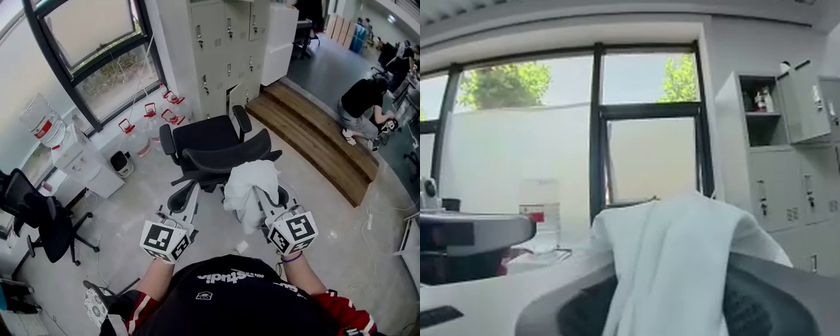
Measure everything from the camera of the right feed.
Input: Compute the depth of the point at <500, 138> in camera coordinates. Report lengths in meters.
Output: Depth: 2.03 metres.
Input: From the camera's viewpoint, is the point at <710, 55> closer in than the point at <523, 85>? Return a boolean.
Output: True
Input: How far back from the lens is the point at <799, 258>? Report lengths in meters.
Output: Roughly 1.00 metres.
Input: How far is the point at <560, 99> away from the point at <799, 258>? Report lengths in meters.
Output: roughly 2.20 metres
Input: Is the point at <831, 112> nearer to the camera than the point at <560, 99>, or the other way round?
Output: The point at <831, 112> sits closer.
